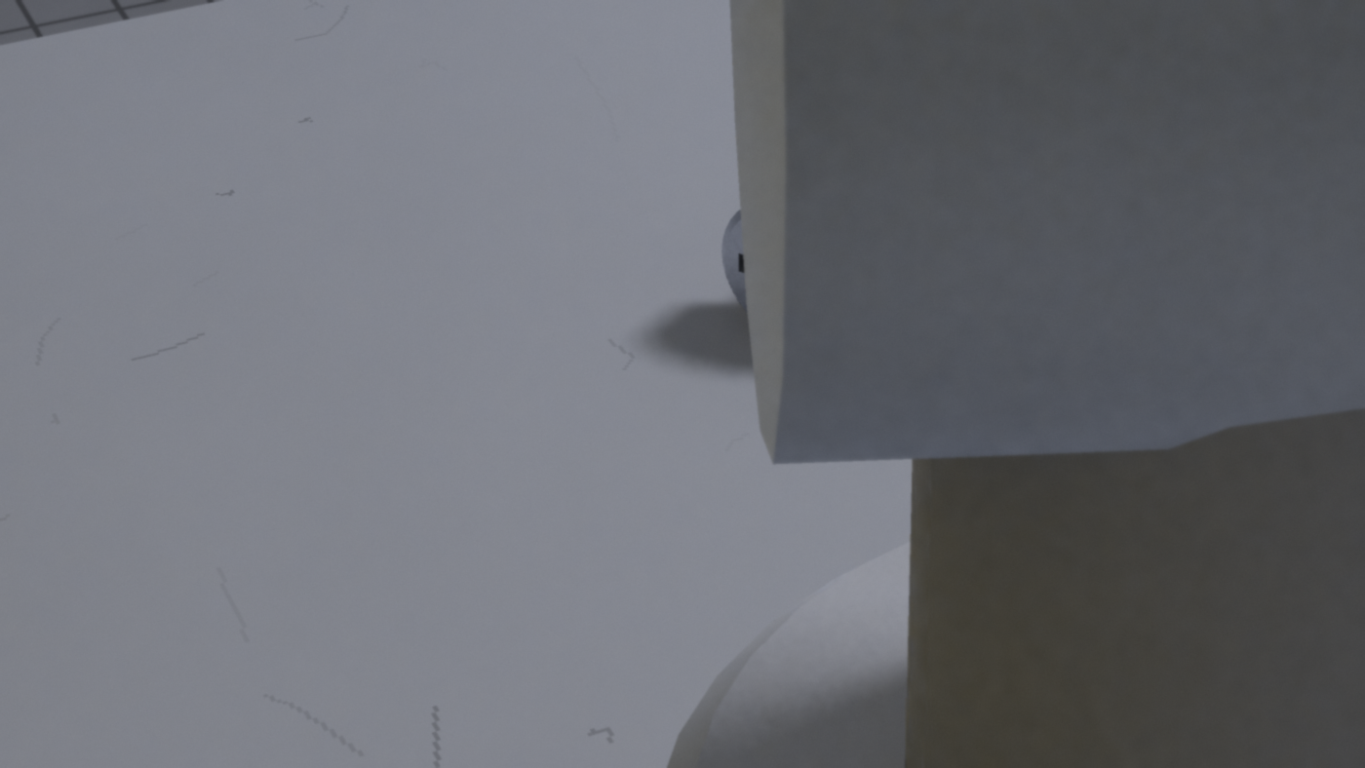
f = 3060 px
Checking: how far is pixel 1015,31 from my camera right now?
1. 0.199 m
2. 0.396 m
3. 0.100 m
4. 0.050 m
1
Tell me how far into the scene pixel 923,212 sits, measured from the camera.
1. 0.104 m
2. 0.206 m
2
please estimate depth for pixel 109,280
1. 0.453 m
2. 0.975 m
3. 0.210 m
1
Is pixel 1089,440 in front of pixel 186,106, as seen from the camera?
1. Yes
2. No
1
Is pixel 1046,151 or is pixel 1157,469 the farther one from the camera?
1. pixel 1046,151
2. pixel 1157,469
2
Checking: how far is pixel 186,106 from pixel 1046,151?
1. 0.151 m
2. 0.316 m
2
